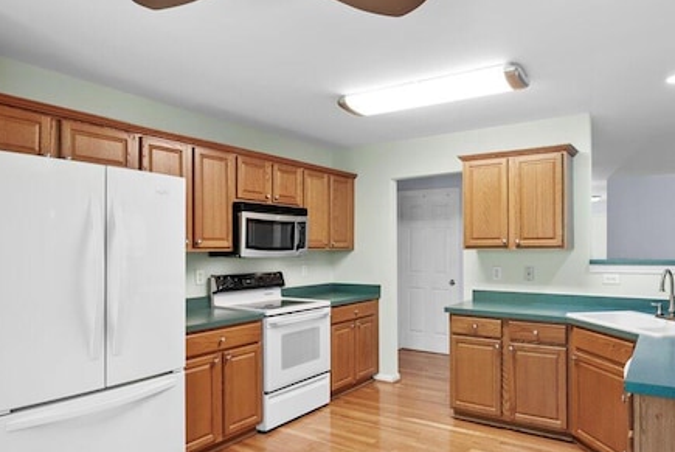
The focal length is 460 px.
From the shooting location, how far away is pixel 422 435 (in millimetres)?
3225

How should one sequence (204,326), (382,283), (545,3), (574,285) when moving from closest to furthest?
(545,3)
(204,326)
(574,285)
(382,283)

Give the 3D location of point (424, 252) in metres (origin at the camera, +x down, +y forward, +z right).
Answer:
(0.36, 5.92, 1.16)

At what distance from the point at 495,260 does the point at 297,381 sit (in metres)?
2.03

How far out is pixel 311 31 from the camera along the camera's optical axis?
239 centimetres

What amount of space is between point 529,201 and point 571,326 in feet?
3.42

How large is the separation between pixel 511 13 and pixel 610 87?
4.53 feet

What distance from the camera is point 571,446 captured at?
293cm

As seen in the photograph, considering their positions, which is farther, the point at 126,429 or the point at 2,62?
the point at 2,62

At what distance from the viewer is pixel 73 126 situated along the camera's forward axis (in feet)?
9.25

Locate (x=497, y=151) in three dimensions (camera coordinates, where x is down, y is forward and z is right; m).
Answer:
(-0.65, 3.94, 1.41)

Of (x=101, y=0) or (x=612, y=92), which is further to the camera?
(x=612, y=92)

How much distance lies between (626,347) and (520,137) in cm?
206

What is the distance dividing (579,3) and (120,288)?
2.55 metres

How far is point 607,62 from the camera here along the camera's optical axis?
2.63m

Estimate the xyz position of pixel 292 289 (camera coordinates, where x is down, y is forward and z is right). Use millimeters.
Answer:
(643, 4582, -429)

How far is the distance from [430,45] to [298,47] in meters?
0.72

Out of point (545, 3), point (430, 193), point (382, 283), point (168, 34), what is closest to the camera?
point (545, 3)

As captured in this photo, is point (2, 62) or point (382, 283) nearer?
point (2, 62)

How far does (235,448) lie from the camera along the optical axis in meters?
3.16

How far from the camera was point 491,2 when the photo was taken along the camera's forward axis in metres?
2.05

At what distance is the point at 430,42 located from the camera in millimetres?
2461

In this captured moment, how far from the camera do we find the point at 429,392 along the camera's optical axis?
424 cm
